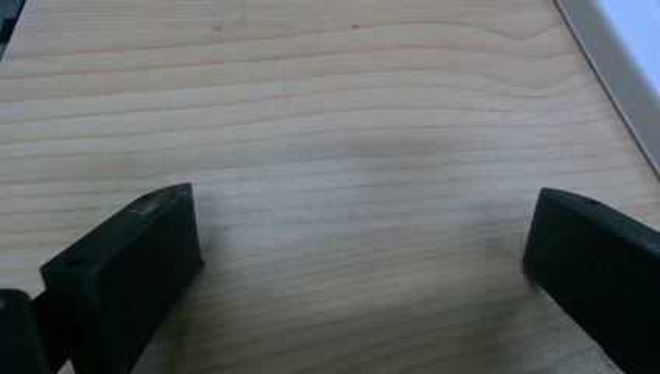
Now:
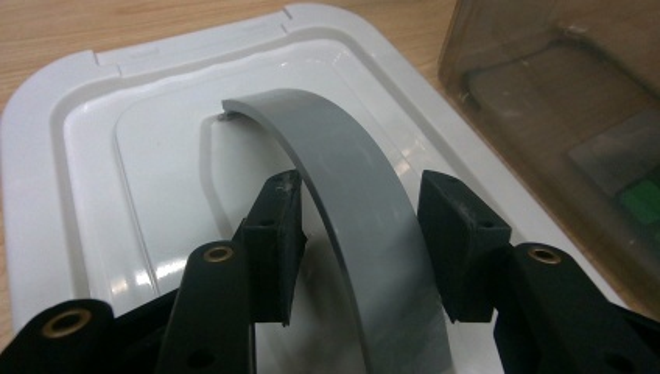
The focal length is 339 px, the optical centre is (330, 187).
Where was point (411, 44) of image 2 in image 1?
out of view
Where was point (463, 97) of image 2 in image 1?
out of view
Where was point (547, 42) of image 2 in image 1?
out of view
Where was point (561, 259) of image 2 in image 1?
on the gripper
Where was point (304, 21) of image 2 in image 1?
out of view
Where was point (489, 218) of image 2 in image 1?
on the gripper
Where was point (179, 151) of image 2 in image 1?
out of view
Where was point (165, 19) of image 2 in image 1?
out of view
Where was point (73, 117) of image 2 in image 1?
out of view
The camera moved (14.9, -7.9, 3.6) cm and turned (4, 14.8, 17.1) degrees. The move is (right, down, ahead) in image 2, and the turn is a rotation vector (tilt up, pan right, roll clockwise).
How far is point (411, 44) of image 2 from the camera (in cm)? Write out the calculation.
In image 1: out of view, so can't triangulate
Depth by eye ≈ 19.0 cm
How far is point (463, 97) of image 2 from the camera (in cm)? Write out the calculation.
In image 1: out of view, so can't triangulate
Depth by eye ≈ 17.1 cm
